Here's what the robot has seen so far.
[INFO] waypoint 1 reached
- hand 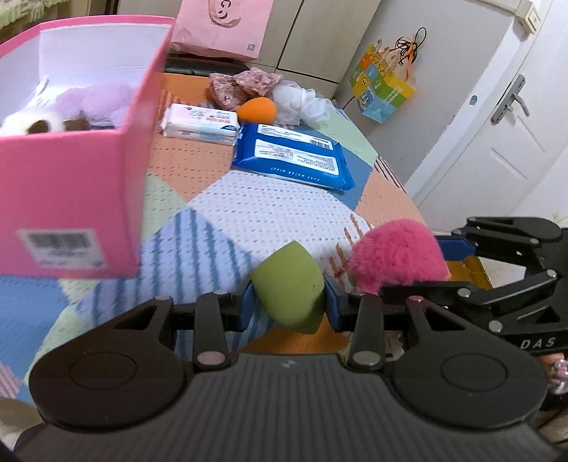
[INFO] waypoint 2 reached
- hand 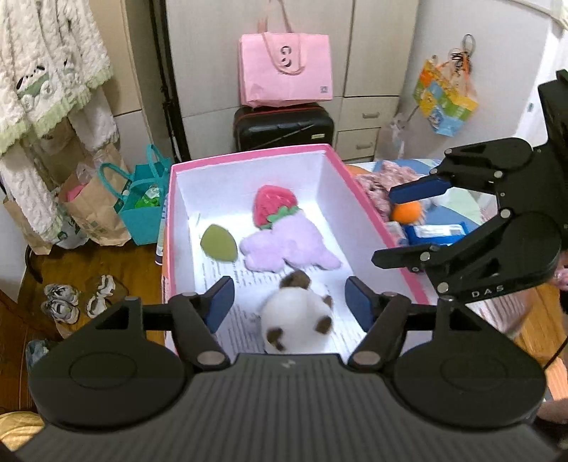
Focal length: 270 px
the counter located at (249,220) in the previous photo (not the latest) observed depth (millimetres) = 219
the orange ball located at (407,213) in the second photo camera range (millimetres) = 376
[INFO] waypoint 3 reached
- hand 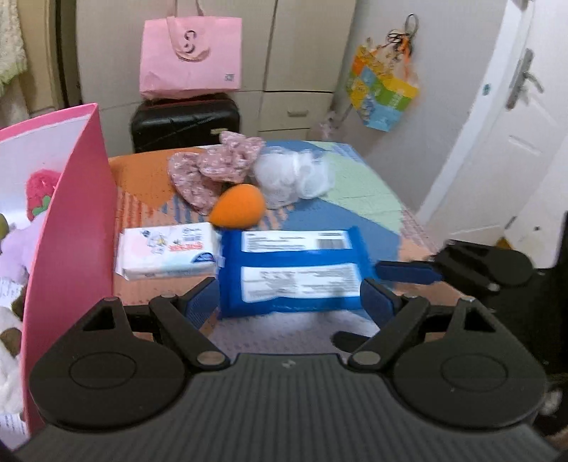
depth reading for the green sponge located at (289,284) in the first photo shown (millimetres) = 128
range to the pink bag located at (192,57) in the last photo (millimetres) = 651
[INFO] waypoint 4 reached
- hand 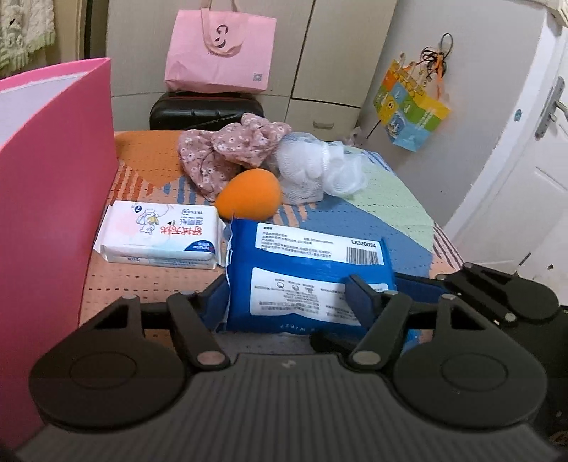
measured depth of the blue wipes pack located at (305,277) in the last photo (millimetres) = 150
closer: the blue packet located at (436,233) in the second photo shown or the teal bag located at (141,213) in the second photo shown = blue packet
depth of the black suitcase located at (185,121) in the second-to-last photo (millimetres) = 699
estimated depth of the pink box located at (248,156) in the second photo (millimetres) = 320
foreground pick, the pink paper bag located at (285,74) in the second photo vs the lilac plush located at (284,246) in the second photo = lilac plush
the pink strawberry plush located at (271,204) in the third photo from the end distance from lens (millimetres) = 350
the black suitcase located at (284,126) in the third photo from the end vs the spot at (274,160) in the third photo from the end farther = black suitcase located at (284,126) in the third photo from the end
